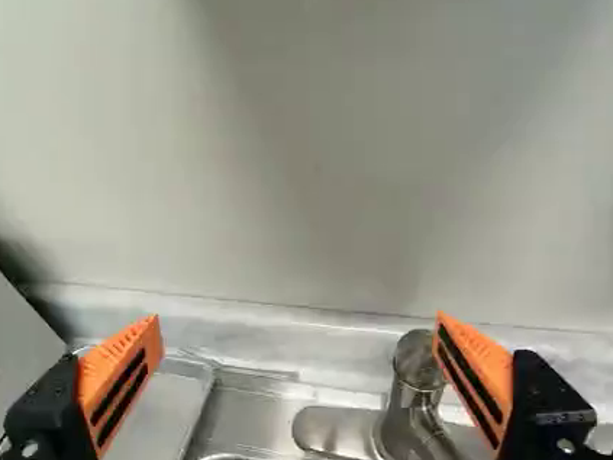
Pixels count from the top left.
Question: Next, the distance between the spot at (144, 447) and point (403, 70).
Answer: The distance separating the spot at (144, 447) and point (403, 70) is roughly 49.2 centimeters.

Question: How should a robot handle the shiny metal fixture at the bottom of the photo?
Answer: It should approach slowly and avoid knocking it, because it looks fixed in place and its hard metal could damage the fingers.

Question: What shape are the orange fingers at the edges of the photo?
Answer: They are roughly triangular, tapering towards the tip.

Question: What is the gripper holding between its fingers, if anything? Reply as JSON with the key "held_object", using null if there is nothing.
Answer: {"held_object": null}

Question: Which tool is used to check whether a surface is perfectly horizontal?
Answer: A spirit level

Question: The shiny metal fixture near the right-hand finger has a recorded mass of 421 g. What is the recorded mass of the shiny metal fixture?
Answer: 421 g

